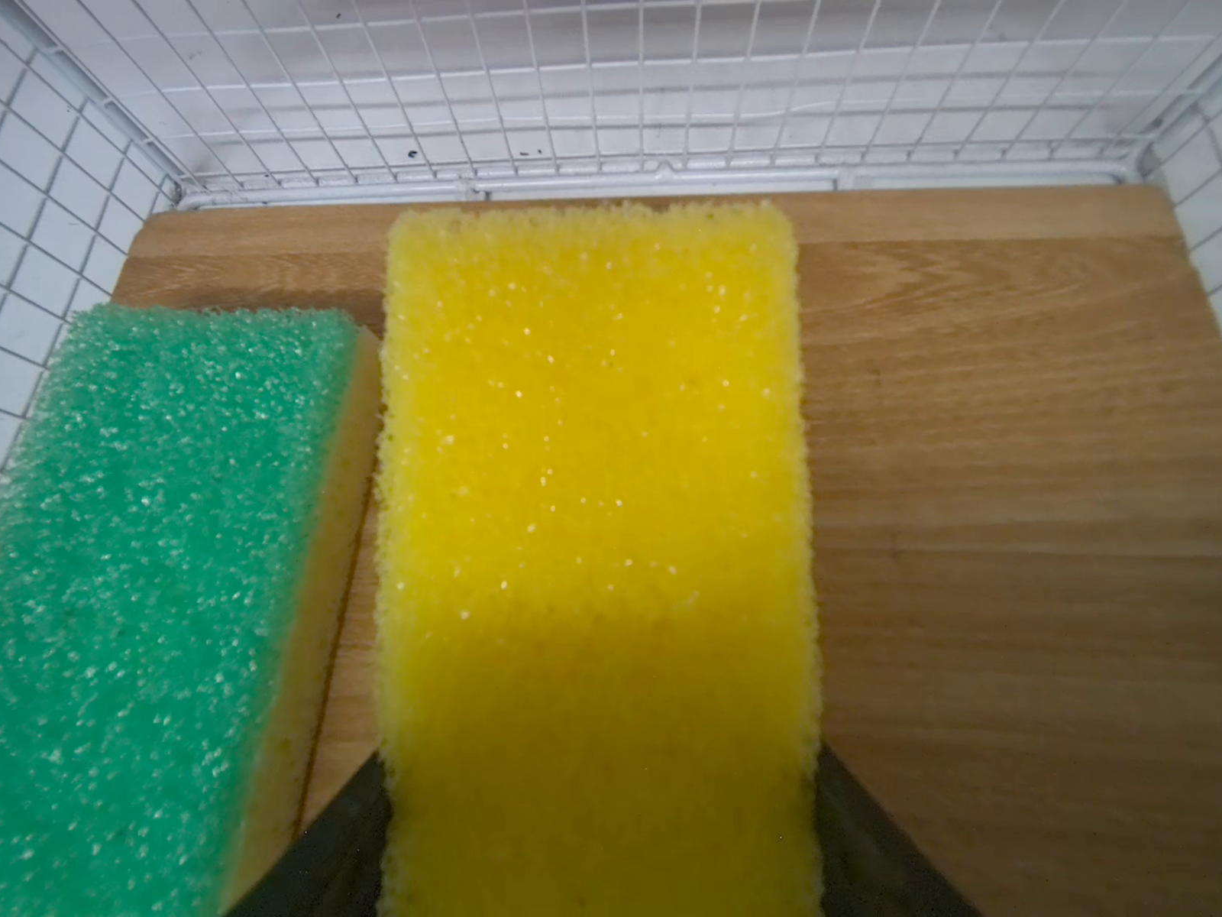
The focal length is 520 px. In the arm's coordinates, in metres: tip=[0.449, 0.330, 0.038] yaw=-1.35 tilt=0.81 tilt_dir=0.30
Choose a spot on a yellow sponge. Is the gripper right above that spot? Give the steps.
Yellow sponge: pixel (596, 613)
Going straight down, the gripper lands at: (596, 745)
Error right in the picture ≈ 0.003 m
Error up in the picture ≈ 0.021 m
Picture right, in the arm's axes = (cos(yaw), sin(yaw)) = (cos(-1.35), sin(-1.35)) = (0.219, -0.976)
Picture up, in the arm's axes = (-sin(yaw), cos(yaw)) = (0.976, 0.219)
Move = error right · picture right + error up · picture up = 0.003 · (0.219, -0.976) + 0.021 · (0.976, 0.219) = (0.021, 0.002) m
Target = tip + move = (0.449, 0.330) + (0.021, 0.002) = (0.470, 0.332) m
Length of the move = √(0.021² + 0.002²) = 0.021 m
Lined up (within 0.02 m)? 0.021 ≥ 0.02, so no
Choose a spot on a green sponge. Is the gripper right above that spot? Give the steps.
Green sponge: pixel (97, 746)
Going straight down, the gripper lands at: (596, 745)
Error right in the picture ≈ -0.088 m
Error up in the picture ≈ 0.001 m
Picture right, in the arm's axes = (cos(yaw), sin(yaw)) = (cos(-1.35), sin(-1.35)) = (0.219, -0.976)
Picture up, in the arm's axes = (-sin(yaw), cos(yaw)) = (0.976, 0.219)
Move = error right · picture right + error up · picture up = -0.088 · (0.219, -0.976) + 0.001 · (0.976, 0.219) = (-0.018, 0.086) m
Target = tip + move = (0.449, 0.330) + (-0.018, 0.086) = (0.431, 0.416) m
Length of the move = √((-0.018)² + 0.086²) = 0.088 m
Lined up (within 0.02 m)? 0.088 ≥ 0.02, so no
